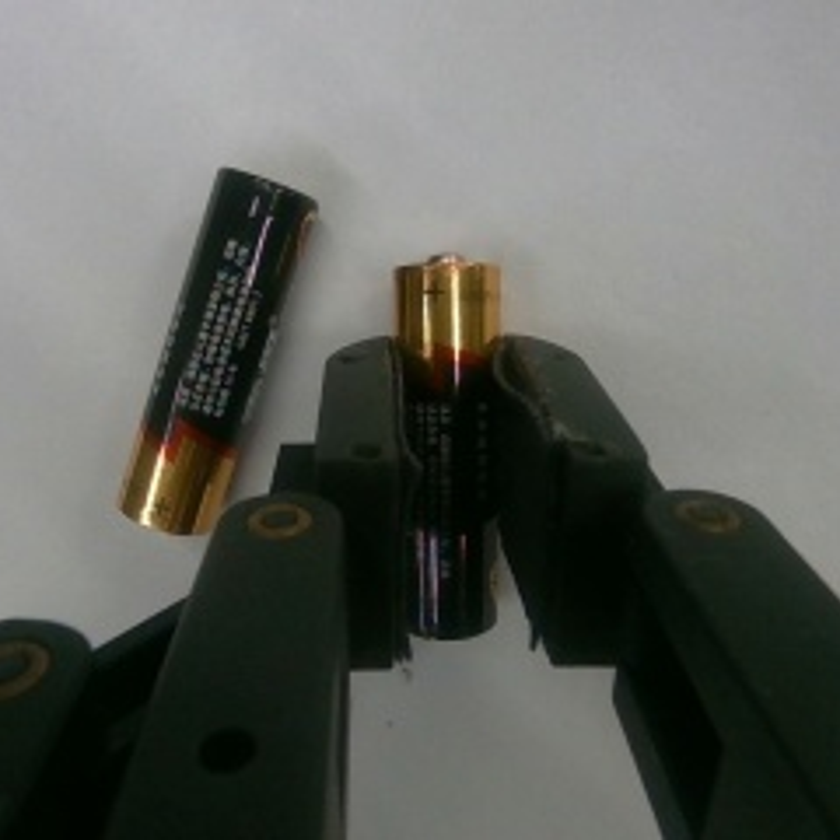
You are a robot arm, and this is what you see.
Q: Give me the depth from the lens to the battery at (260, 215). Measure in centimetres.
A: Approximately 9.8 centimetres
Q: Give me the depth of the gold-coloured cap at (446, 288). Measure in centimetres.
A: Approximately 9.0 centimetres
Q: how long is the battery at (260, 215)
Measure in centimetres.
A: Approximately 5.0 centimetres
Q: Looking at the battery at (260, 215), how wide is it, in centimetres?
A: Approximately 1.4 centimetres
